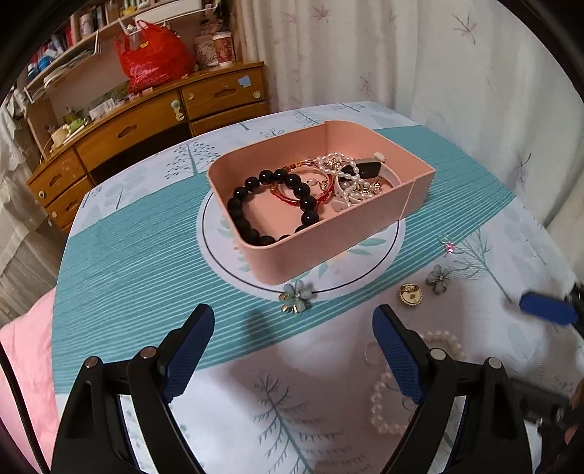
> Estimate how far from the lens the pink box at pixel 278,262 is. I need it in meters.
~0.140 m
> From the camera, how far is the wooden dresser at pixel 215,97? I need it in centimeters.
~69.8 cm
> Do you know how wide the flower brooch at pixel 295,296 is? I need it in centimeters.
~1.8 cm
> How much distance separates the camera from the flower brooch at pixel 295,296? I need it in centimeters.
~15.4 cm
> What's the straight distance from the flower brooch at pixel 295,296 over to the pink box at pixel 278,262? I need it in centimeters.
~3.0 cm
